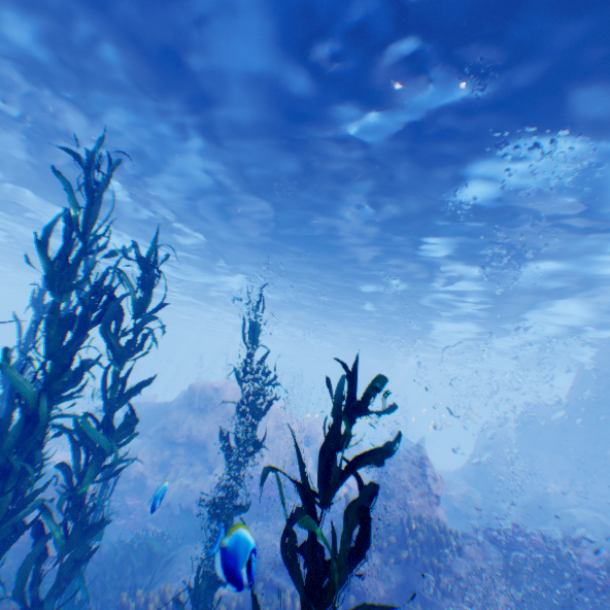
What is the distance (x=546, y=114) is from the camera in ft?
24.1

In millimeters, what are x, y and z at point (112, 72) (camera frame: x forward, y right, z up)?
(8557, -4994, 6046)

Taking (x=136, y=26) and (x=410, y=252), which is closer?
(x=136, y=26)

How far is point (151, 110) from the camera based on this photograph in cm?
960

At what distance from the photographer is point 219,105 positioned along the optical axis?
8.93m

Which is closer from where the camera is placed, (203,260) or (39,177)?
(39,177)

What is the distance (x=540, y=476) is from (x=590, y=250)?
615 inches

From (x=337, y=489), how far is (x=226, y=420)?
49.1 ft

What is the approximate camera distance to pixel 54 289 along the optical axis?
464 cm

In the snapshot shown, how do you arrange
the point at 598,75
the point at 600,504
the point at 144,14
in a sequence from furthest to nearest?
the point at 600,504 > the point at 144,14 > the point at 598,75

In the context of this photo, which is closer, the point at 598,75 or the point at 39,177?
the point at 598,75

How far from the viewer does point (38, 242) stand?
4.48 metres

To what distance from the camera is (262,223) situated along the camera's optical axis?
15099 millimetres

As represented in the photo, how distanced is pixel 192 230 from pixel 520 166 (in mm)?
14577

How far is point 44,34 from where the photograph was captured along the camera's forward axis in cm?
787

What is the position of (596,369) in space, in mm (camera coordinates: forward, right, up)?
(20495, 18210, -4012)

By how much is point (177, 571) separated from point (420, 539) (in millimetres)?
6778

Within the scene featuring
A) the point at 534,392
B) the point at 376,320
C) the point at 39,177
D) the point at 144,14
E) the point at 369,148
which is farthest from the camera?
the point at 534,392

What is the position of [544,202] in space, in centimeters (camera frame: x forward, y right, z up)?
(1014, 744, 319)

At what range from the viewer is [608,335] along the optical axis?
20838 millimetres

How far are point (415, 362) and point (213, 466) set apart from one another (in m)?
39.0

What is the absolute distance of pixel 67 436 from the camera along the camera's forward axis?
19446 millimetres

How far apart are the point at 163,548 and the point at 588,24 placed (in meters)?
15.1
